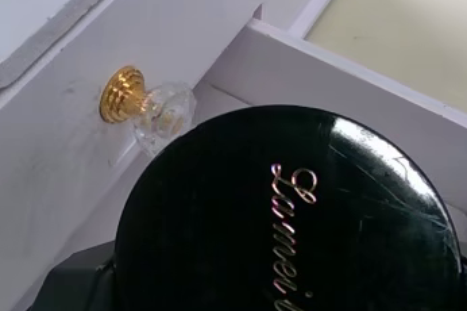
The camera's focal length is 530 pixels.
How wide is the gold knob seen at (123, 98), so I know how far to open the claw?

It measures about 0.4 inches.

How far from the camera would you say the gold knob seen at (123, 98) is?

The depth is 4.5 inches.

